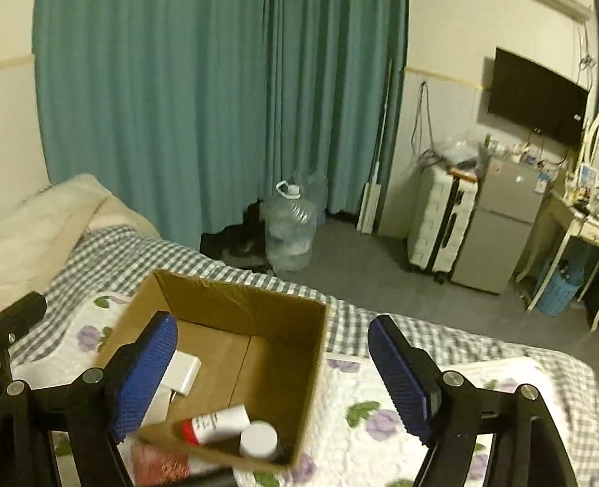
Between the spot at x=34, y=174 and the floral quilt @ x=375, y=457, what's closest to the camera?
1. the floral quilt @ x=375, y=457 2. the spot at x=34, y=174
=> 1
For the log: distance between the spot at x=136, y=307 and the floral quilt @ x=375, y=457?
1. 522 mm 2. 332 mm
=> 2
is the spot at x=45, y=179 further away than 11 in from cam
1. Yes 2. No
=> 1
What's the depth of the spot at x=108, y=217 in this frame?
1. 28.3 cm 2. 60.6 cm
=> 2
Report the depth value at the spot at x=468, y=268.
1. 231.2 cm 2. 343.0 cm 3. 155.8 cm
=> 3
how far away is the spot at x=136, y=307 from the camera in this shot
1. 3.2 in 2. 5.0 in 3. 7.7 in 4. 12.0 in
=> 4
